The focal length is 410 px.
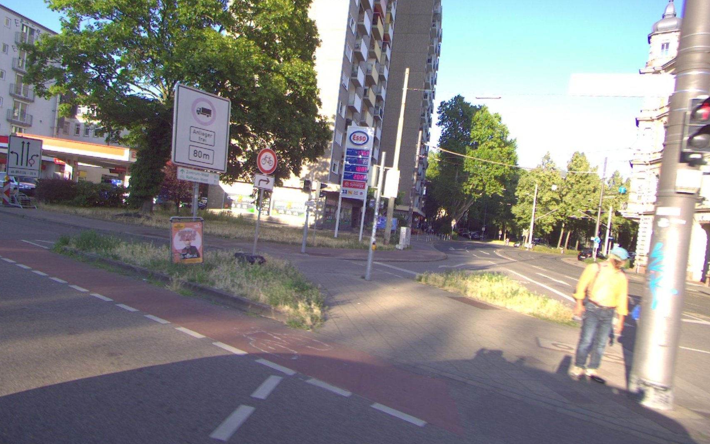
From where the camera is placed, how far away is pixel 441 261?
24190 millimetres

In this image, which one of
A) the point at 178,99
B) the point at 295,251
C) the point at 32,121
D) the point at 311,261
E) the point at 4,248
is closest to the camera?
the point at 178,99

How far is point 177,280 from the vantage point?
7309 mm

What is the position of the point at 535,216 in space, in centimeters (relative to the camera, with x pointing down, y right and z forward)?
(-89, 3056, 7011)

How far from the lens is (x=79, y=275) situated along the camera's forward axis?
7.49 meters

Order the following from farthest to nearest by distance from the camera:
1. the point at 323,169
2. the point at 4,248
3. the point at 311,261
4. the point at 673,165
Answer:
the point at 323,169 → the point at 311,261 → the point at 4,248 → the point at 673,165

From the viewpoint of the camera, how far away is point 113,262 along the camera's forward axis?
869 centimetres

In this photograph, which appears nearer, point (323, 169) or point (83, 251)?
point (83, 251)

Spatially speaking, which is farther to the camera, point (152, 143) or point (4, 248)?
point (152, 143)

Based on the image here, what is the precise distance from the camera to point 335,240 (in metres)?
23.8

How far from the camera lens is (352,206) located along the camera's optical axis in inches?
1980

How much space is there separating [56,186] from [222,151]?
19.4 meters

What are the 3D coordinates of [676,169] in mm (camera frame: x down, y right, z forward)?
(-556, 3531, 4560)

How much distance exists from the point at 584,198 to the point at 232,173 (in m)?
67.2

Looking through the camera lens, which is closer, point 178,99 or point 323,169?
point 178,99

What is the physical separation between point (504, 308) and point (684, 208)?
5.78 meters

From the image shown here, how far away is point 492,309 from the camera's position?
9.52 m

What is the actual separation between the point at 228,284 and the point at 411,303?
3.81 meters

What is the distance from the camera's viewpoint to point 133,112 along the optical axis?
58.1ft

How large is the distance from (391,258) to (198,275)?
13.9m

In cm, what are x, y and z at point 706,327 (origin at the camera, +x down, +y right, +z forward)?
(266, 923, 1086)

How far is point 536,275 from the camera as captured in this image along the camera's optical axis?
21.1 meters

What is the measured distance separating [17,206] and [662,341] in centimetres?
2649
